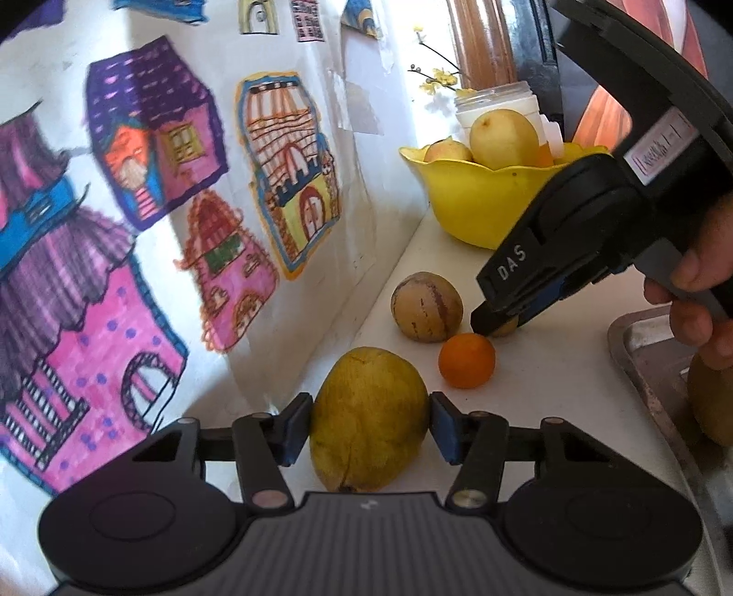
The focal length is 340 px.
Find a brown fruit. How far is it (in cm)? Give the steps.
Pixel: (426, 305)
Edges: (398, 326), (455, 290)
Size in the image = √((455 − 398)² + (326 − 290)²) = 67 px
Actual size ≈ 4.6 cm
Depth = focal length × actual size ÷ size in the image = 340 × 4.6 ÷ 67 = 23.3 cm
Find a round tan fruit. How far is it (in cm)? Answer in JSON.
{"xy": [502, 137], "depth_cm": 21.2}
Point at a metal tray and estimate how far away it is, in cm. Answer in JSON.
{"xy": [653, 359], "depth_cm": 16.8}
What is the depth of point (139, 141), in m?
0.081
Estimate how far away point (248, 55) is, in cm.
12.0
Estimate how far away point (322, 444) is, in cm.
12.4
